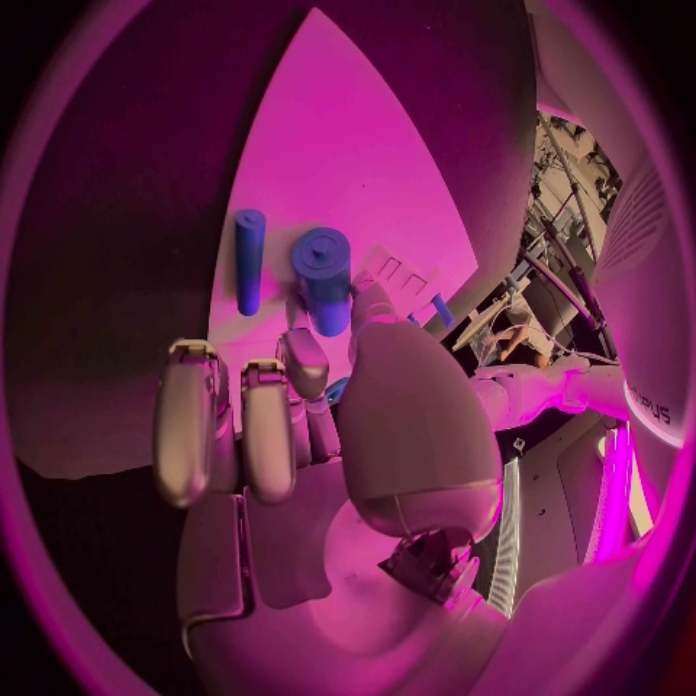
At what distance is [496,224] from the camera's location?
8.64 inches

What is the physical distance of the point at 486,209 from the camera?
0.584 feet

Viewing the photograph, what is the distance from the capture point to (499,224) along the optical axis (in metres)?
0.224

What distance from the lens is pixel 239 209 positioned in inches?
2.98

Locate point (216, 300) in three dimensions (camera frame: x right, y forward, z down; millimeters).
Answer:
(-78, 104, -23)

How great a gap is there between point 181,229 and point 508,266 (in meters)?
0.708

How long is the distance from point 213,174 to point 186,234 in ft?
0.091

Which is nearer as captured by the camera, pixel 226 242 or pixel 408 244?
pixel 226 242

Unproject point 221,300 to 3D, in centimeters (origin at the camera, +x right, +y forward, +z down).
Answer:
(-7.6, 10.6, -2.3)

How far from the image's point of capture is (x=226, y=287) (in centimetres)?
10.2

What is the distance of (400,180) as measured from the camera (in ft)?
0.344

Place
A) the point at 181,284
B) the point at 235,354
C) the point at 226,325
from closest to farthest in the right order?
the point at 181,284 < the point at 226,325 < the point at 235,354

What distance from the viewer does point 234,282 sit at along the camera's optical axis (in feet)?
0.338

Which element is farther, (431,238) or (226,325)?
(431,238)

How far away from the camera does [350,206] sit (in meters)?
0.105

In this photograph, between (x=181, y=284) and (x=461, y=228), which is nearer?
(x=181, y=284)

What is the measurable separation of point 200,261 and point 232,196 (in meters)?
0.036

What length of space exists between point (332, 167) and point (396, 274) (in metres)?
0.095

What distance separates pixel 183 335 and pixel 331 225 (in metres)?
0.117

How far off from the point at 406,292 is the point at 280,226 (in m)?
0.131

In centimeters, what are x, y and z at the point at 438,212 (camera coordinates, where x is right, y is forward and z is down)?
(8.5, 14.4, -9.5)

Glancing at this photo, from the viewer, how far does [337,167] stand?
83 mm

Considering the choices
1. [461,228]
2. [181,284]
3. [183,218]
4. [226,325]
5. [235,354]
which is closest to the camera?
[183,218]
